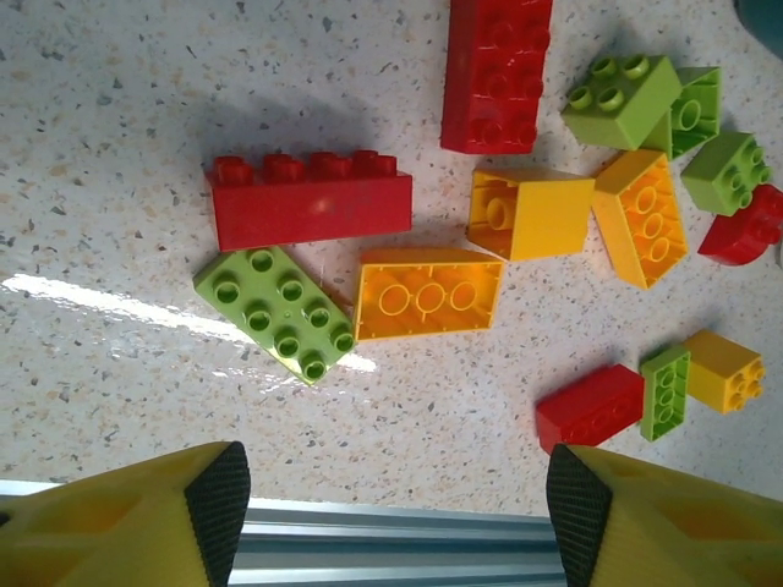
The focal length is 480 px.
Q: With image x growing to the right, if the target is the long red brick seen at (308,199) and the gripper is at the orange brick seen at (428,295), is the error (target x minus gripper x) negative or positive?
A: negative
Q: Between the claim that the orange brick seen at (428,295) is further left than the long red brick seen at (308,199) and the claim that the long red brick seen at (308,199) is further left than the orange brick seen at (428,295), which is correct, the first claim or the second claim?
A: the second claim
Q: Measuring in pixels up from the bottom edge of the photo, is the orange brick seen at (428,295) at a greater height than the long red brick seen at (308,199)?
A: no
